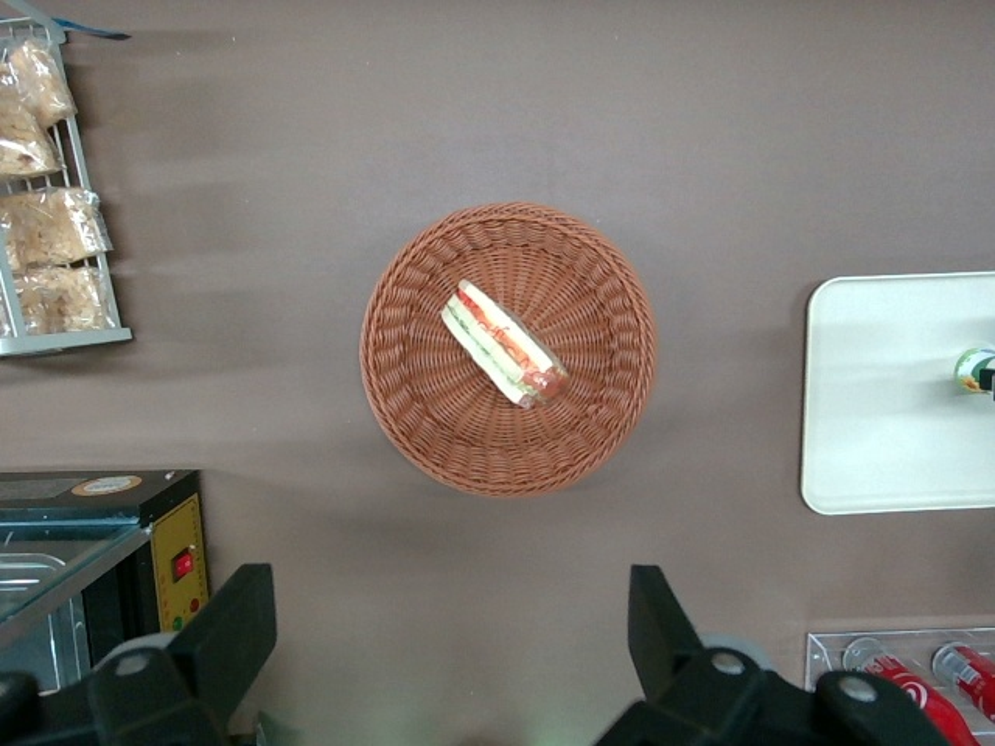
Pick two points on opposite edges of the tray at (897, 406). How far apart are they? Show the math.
True span ≈ 25.4 cm
Edge pixels: (897, 275), (897, 510)
Span in the image = 510 − 275 = 235 px
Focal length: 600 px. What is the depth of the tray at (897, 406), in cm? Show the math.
Distance = focal length × true span ÷ span in the image = 600 × 25.4 ÷ 235 = 64.9 cm
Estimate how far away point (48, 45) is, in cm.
53.8
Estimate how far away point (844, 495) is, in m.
0.65
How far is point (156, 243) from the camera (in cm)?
59.7
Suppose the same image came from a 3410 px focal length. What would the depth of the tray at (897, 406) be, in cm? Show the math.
Distance = focal length × true span ÷ span in the image = 3410 × 25.4 ÷ 235 = 368.6 cm
